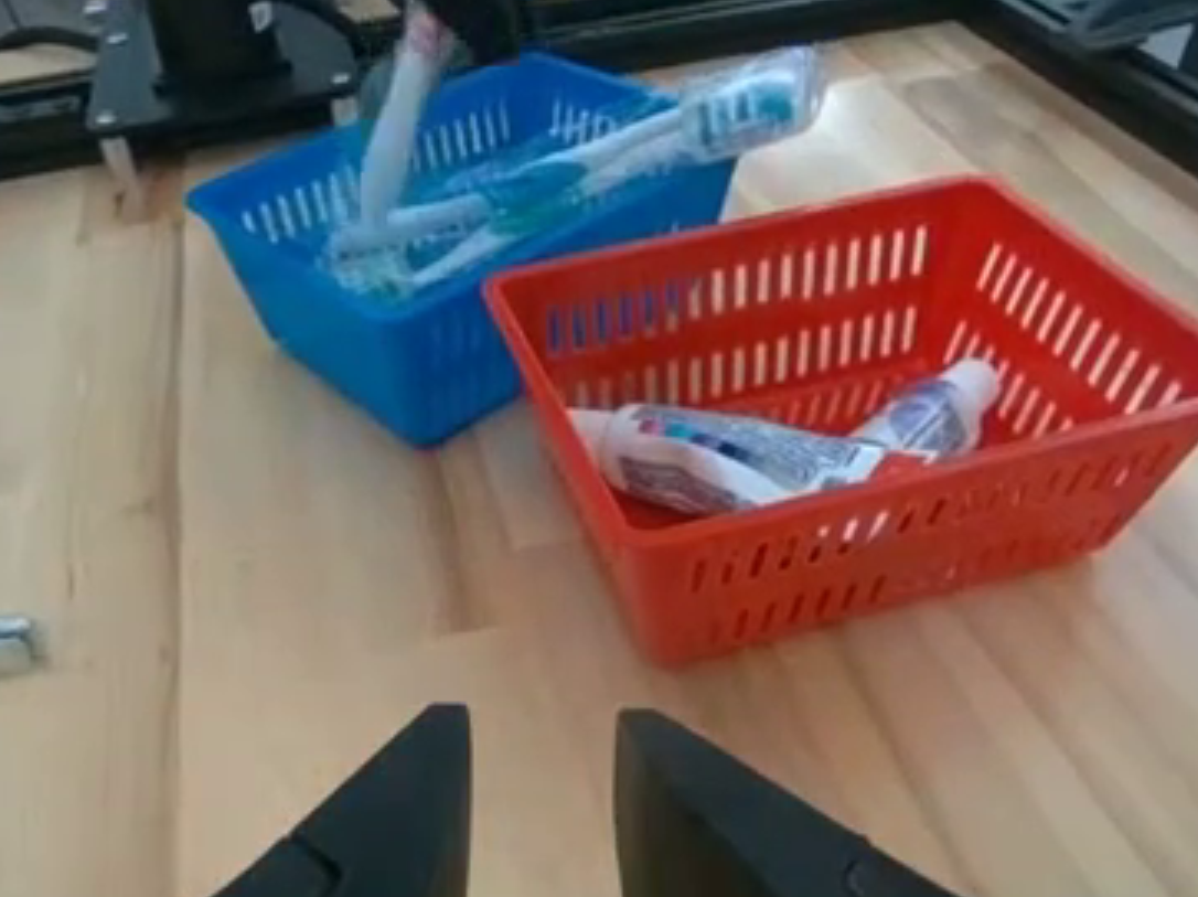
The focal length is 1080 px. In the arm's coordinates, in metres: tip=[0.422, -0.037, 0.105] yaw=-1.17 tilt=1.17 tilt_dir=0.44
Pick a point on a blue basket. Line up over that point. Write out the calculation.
Blue basket: at (412, 355)
Spot straight below the gripper: below the picture
Offset right in the picture ~ -0.030 m
Offset up in the picture ~ 0.192 m
Picture right, in the arm's axes = (cos(yaw), sin(yaw)) = (cos(-1.17), sin(-1.17)) = (0.390, -0.921)
Picture up, in the arm's axes = (-sin(yaw), cos(yaw)) = (0.921, 0.390)
Move = offset right * picture right + offset up * picture up = -0.030 * (0.390, -0.921) + 0.192 * (0.921, 0.390) = (0.165, 0.103) m
New position = tip + move = (0.422, -0.037) + (0.165, 0.103) = (0.587, 0.066) m
Length of the move = sqrt(0.165**2 + 0.103**2) = 0.195 m
Lined up before moving (within 0.02 m)? 0.195 >= 0.02, so no
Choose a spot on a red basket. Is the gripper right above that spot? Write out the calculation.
Red basket: at (779, 312)
Spot straight below the gripper: below the picture
Offset right in the picture ~ 0.076 m
Offset up in the picture ~ 0.212 m
Picture right, in the arm's axes = (cos(yaw), sin(yaw)) = (cos(-1.17), sin(-1.17)) = (0.390, -0.921)
Picture up, in the arm's axes = (-sin(yaw), cos(yaw)) = (0.921, 0.390)
Move = offset right * picture right + offset up * picture up = 0.076 * (0.390, -0.921) + 0.212 * (0.921, 0.390) = (0.225, 0.013) m
New position = tip + move = (0.422, -0.037) + (0.225, 0.013) = (0.647, -0.024) m
Length of the move = sqrt(0.225**2 + 0.013**2) = 0.225 m
Lined up (within 0.02 m)? 0.225 >= 0.02, so no
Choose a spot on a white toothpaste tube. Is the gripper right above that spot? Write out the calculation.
White toothpaste tube: at (706, 461)
Spot straight below the gripper: below the picture
Offset right in the picture ~ 0.044 m
Offset up in the picture ~ 0.148 m
Picture right, in the arm's axes = (cos(yaw), sin(yaw)) = (cos(-1.17), sin(-1.17)) = (0.390, -0.921)
Picture up, in the arm's axes = (-sin(yaw), cos(yaw)) = (0.921, 0.390)
Move = offset right * picture right + offset up * picture up = 0.044 * (0.390, -0.921) + 0.148 * (0.921, 0.390) = (0.153, 0.017) m
New position = tip + move = (0.422, -0.037) + (0.153, 0.017) = (0.575, -0.020) m
Length of the move = sqrt(0.153**2 + 0.017**2) = 0.154 m
Lined up (within 0.02 m)? 0.154 >= 0.02, so no
